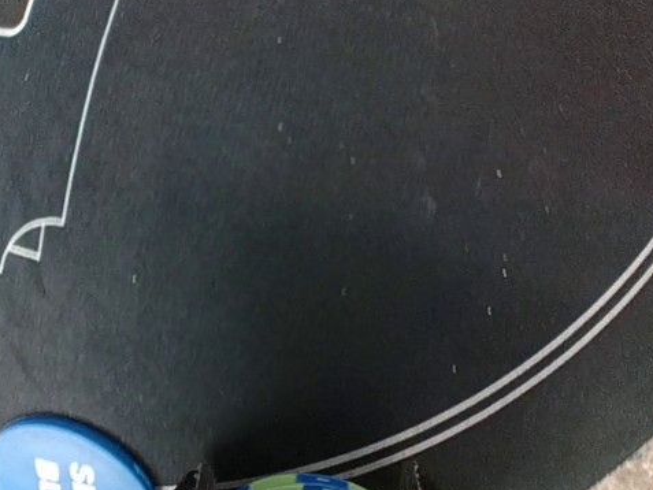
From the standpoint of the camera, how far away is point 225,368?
9.1cm

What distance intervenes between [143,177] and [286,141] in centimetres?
2.8

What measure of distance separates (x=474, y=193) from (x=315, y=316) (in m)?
0.039

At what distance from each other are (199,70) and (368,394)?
72 mm

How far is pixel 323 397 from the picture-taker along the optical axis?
0.093 m

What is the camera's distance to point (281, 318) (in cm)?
8.9

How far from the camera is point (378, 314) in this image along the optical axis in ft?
0.298

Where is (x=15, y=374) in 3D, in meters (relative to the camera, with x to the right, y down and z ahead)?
(-0.070, 0.029, 0.087)

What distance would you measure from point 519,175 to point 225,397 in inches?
2.95

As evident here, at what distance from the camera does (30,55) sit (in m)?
0.076

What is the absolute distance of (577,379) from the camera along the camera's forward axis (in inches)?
3.86

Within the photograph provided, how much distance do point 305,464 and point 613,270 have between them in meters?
0.082

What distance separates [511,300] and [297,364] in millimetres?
46

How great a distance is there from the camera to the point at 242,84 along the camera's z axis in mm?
81

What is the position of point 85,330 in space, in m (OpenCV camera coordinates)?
(-0.050, 0.018, 0.087)

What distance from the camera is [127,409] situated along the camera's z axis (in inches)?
3.57

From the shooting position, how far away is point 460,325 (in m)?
0.093

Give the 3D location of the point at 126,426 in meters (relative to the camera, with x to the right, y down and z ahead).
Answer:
(-0.044, 0.040, 0.091)
